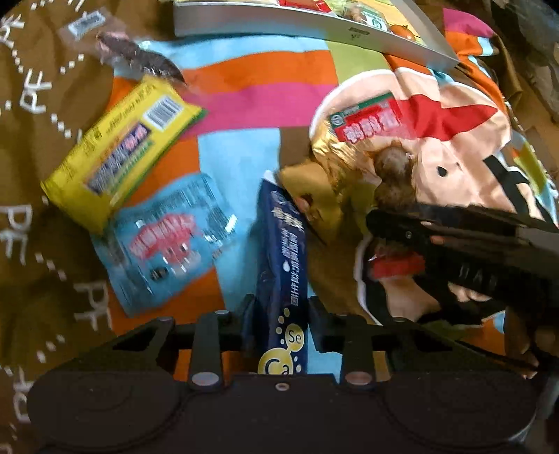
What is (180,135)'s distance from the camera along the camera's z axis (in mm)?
151

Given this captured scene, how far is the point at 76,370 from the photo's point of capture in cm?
5.0

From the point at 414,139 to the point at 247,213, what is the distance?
18.7 centimetres

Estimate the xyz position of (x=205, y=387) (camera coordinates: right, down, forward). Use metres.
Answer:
(-0.019, 0.036, 0.055)

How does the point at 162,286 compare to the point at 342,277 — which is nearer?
the point at 162,286

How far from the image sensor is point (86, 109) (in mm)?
124

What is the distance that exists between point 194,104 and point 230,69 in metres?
0.054

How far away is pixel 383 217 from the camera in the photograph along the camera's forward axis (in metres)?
0.154

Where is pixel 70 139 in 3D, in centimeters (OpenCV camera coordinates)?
(-13.7, -6.6, 11.7)

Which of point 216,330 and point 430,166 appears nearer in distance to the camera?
point 216,330

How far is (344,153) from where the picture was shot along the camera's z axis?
0.200 metres

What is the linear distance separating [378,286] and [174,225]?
0.473 feet

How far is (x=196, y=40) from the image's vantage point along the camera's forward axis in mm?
173

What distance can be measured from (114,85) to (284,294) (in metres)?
0.193

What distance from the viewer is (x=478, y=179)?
0.786 ft

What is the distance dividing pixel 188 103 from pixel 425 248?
0.560ft

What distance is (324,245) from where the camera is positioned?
7.63 inches

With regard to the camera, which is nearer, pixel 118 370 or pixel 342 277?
pixel 118 370

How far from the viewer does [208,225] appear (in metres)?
0.160

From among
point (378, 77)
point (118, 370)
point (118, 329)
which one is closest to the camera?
point (118, 370)

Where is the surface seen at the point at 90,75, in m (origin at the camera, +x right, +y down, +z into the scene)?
(-0.139, -0.120, 0.120)

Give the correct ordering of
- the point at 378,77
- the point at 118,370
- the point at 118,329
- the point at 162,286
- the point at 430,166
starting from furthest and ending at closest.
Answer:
the point at 430,166, the point at 378,77, the point at 162,286, the point at 118,329, the point at 118,370

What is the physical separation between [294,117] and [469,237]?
151 mm
